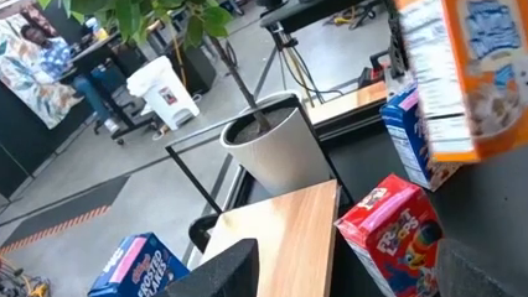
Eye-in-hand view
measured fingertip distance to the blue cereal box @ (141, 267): 33.5 cm
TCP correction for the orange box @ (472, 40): Right 8.6 cm and up 5.6 cm
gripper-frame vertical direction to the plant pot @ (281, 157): Down
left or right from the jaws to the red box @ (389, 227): Right
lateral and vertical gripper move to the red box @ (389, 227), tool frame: Right 5.4 cm and down 9.3 cm
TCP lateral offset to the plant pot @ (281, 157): Left 5.3 cm
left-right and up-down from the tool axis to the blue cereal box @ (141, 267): Left 17.6 cm and down 15.2 cm
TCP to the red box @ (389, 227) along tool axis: 21.0 cm
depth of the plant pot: 54.5 cm
